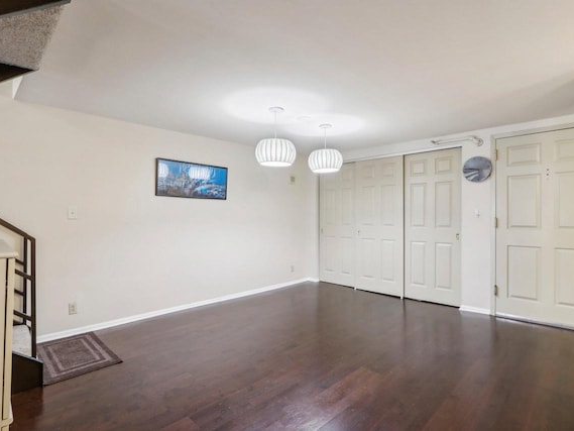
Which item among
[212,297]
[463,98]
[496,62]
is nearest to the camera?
[496,62]

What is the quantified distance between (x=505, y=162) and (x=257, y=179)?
10.4 feet

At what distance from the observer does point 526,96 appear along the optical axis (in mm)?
2691

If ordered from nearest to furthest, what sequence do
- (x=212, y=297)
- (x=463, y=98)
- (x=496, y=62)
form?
(x=496, y=62) < (x=463, y=98) < (x=212, y=297)

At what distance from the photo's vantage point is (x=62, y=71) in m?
2.20

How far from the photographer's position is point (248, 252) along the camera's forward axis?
460cm

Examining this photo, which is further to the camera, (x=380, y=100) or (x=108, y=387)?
(x=380, y=100)

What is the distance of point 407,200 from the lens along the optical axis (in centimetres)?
442

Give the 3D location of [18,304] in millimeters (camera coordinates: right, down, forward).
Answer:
(-2332, 772, 2715)

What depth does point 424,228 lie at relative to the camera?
14.0ft

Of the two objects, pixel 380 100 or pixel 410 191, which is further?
pixel 410 191

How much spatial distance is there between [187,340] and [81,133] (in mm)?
2267

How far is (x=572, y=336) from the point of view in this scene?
3.06 m

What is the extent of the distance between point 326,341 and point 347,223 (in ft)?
8.17

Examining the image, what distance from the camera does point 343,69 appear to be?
2175 mm

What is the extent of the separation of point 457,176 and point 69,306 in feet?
15.1

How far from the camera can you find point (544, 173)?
11.1 feet

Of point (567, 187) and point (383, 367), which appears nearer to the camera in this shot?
point (383, 367)

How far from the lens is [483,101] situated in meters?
2.80

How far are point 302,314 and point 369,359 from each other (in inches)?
49.5

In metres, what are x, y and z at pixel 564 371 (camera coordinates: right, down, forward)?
(2.09, 1.18, 2.36)

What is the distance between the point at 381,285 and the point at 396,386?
8.55ft

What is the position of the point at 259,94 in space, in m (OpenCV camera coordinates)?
(-0.23, -1.01, 2.60)
